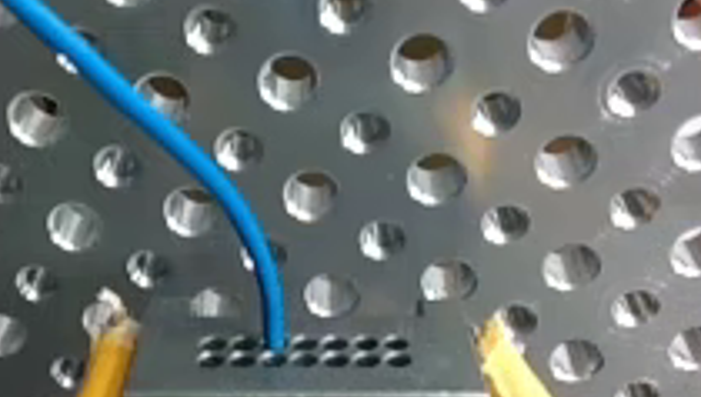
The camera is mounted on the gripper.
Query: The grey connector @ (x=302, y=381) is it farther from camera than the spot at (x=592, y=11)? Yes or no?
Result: No
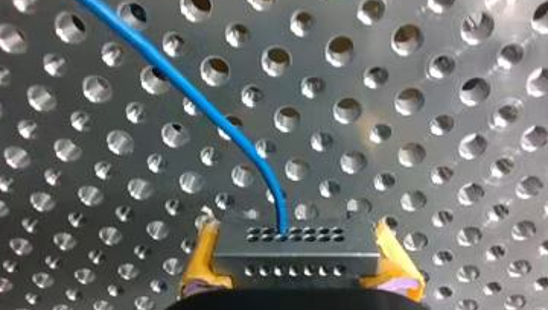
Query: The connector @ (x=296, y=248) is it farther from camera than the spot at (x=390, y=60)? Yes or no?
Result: No
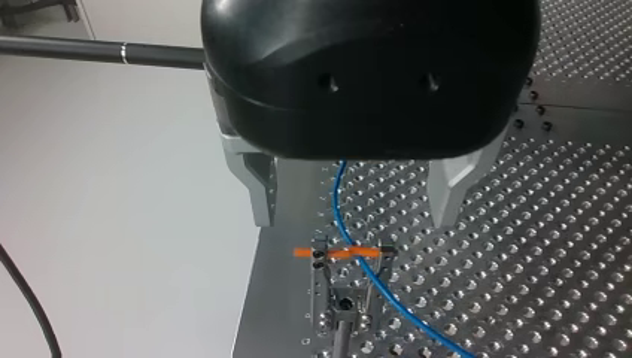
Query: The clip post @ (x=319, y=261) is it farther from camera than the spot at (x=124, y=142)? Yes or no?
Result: No
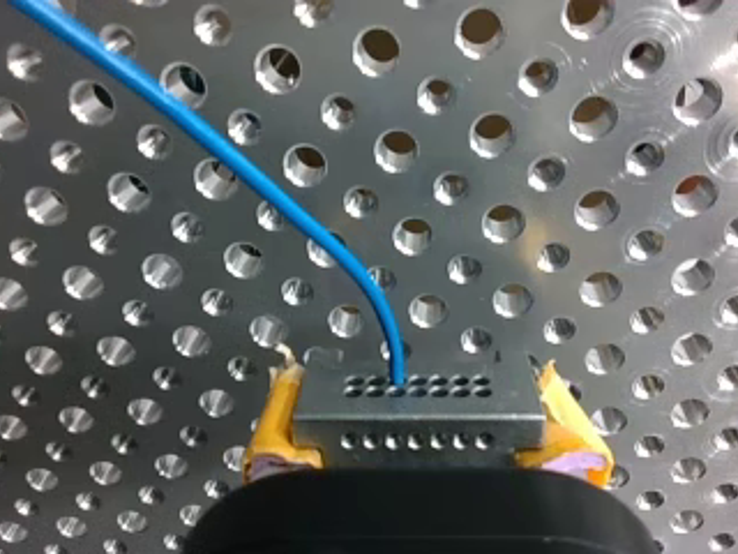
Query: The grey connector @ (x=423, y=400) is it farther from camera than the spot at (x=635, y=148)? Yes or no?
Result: No
